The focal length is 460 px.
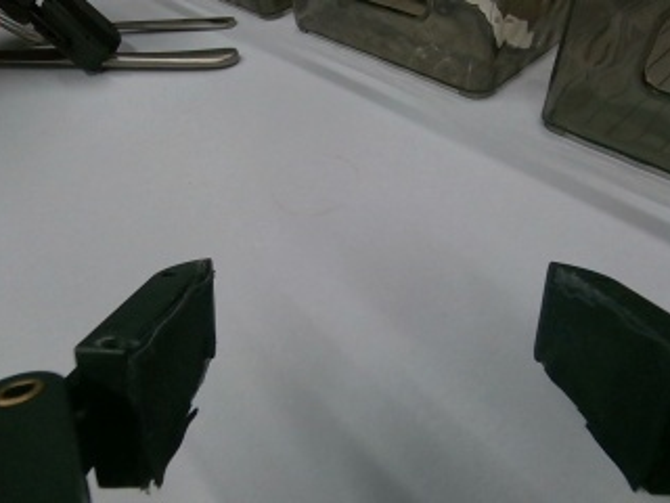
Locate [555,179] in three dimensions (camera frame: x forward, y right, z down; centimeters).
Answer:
(18.1, 8.7, -2.9)

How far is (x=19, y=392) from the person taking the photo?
61 mm

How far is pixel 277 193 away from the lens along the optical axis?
19.9 cm

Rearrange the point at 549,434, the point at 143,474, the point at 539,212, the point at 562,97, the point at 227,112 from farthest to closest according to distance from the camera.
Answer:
the point at 227,112 > the point at 562,97 > the point at 539,212 > the point at 549,434 > the point at 143,474

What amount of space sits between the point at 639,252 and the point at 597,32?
8.3 cm

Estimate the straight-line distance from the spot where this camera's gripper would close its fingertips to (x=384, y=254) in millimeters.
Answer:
58

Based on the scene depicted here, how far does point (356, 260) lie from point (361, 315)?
0.077 ft

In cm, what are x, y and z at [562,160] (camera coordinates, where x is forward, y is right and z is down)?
(18.7, 9.3, -3.7)

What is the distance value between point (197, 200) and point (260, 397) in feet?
0.331

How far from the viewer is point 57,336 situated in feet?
0.549

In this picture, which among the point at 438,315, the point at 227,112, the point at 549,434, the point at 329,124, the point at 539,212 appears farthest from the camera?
the point at 227,112

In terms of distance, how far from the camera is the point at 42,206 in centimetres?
21.8

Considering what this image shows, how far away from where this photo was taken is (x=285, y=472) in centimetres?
12.6

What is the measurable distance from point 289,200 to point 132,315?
0.129m

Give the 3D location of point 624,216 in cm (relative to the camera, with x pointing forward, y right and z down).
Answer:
(16.4, 10.4, -1.2)

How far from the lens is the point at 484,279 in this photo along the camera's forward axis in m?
0.156

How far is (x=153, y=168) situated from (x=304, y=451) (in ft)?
0.520

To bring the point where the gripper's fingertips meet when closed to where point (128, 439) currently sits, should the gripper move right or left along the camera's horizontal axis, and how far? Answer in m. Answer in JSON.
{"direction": "left", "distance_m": 0.037}

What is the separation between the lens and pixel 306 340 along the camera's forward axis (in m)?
0.152

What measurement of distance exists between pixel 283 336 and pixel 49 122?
0.714 ft

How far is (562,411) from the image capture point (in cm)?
12.5

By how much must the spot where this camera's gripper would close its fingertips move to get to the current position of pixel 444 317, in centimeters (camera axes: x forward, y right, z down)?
(3.7, 2.8, 1.5)

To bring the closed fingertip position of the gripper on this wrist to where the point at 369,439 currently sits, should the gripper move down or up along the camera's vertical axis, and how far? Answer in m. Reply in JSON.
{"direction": "down", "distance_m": 0.046}

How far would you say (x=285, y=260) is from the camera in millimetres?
174

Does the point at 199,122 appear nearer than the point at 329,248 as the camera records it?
No

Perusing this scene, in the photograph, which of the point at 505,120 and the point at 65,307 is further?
the point at 505,120

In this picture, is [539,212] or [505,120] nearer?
[539,212]
